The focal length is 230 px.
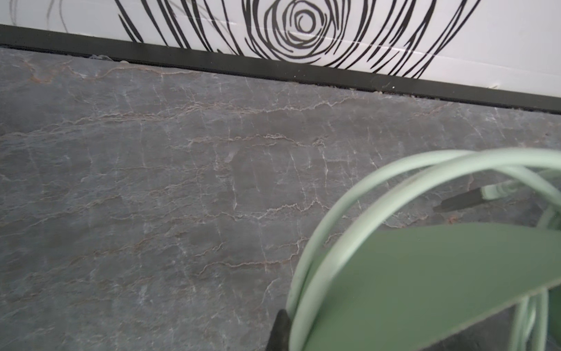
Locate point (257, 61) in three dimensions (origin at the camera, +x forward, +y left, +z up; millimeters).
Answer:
(244, 22, 108)

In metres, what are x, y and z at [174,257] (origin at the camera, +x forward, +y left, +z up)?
(0.158, 0.070, -0.052)

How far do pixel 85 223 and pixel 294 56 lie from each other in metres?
0.22

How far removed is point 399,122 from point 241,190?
0.16 meters

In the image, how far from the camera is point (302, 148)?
0.20 meters

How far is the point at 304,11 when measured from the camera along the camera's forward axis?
0.704 ft

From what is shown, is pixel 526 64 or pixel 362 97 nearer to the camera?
pixel 362 97

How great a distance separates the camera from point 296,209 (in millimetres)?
177

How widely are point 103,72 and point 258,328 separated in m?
0.22

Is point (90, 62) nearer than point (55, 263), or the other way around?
point (55, 263)

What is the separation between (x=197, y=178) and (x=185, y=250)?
0.05m

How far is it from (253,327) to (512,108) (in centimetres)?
35.4

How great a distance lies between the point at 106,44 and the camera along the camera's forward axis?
0.23m

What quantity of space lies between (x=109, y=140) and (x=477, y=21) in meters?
0.33

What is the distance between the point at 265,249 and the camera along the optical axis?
16.5cm

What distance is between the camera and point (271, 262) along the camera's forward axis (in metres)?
0.16

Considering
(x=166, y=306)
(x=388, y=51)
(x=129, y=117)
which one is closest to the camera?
(x=166, y=306)

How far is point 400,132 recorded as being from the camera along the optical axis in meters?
0.21

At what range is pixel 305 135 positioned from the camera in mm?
199

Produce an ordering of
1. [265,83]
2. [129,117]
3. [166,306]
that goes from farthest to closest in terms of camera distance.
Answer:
[265,83]
[129,117]
[166,306]

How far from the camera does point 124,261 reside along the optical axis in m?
0.15

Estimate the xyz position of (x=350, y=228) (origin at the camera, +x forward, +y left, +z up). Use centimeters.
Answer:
(6.9, -2.2, -1.5)

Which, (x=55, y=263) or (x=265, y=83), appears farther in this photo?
(x=265, y=83)
